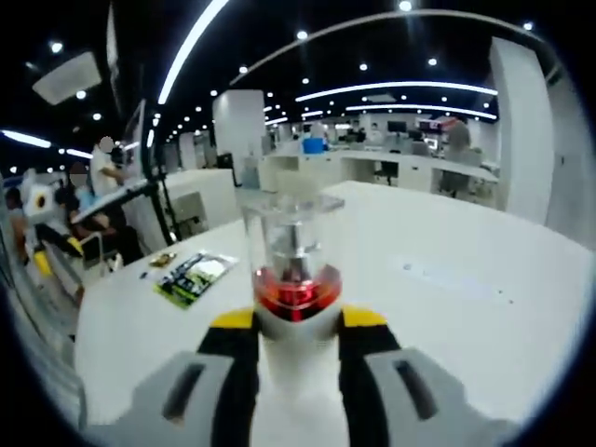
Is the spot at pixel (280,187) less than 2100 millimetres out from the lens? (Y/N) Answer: N.
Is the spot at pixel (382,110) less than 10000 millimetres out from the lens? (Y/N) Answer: Y.
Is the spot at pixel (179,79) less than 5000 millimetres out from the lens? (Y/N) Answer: Y.
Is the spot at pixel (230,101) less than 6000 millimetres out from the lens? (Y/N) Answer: Y.
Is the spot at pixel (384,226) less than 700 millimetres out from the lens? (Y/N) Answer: Y.
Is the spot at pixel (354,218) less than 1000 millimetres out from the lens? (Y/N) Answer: Y.
